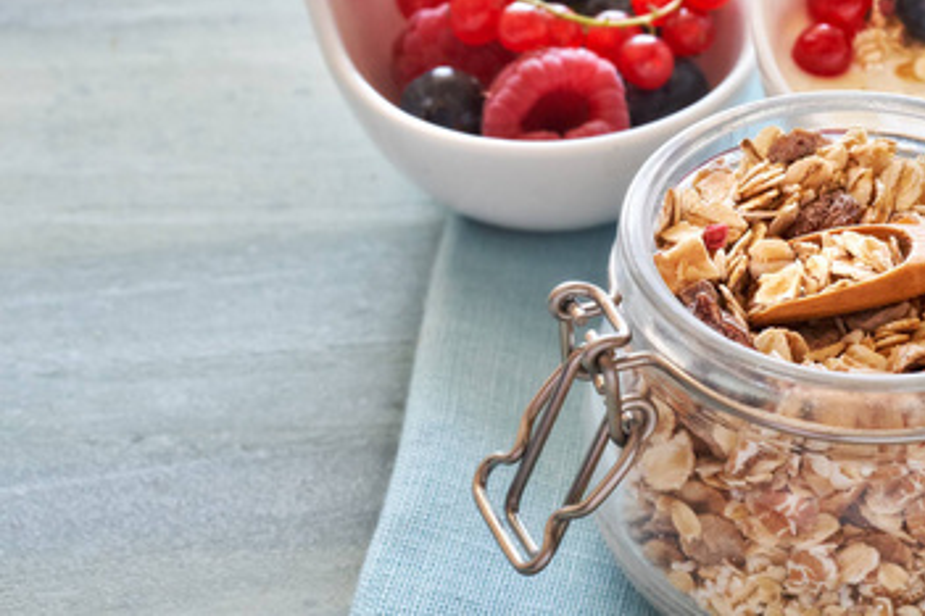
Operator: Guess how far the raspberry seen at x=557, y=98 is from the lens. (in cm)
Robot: about 38.6 cm
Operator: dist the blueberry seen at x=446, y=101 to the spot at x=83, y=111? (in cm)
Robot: about 9.6 cm
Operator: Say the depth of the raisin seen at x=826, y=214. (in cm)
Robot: about 31.0 cm
